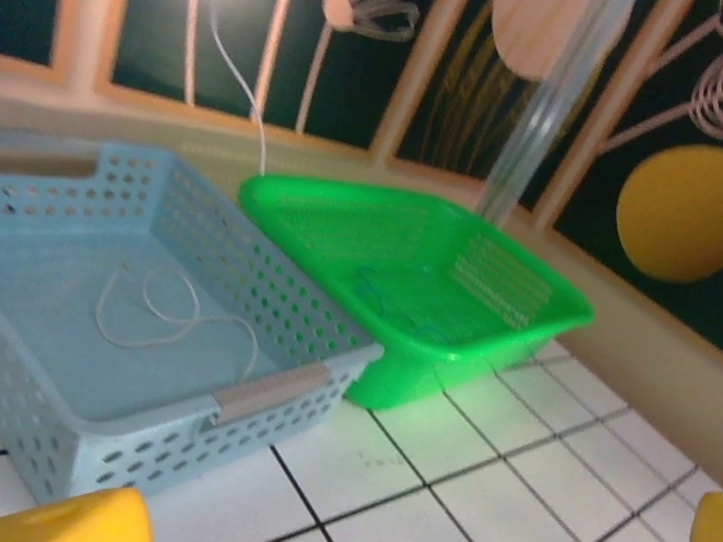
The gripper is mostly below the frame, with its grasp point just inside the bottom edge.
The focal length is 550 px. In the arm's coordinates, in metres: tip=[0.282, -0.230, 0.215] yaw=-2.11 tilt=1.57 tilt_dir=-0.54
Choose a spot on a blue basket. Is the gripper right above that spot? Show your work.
Blue basket: at (98, 430)
Spot straight below the gripper: below the picture
Error right in the picture ≈ -0.088 m
Error up in the picture ≈ 0.112 m
Picture right, in the arm's axes = (cos(yaw), sin(yaw)) = (cos(-2.11), sin(-2.11)) = (-0.513, -0.858)
Picture up, in the arm's axes = (-sin(yaw), cos(yaw)) = (0.858, -0.513)
Move = error right × picture right + error up × picture up = -0.088 × (-0.513, -0.858) + 0.112 × (0.858, -0.513) = (0.141, 0.018) m
Goal = tip + move = (0.282, -0.230) + (0.141, 0.018) = (0.423, -0.212) m
Length of the move = √(0.141² + 0.018²) = 0.142 m
Lined up (within 0.02 m)? 0.142 ≥ 0.02, so no
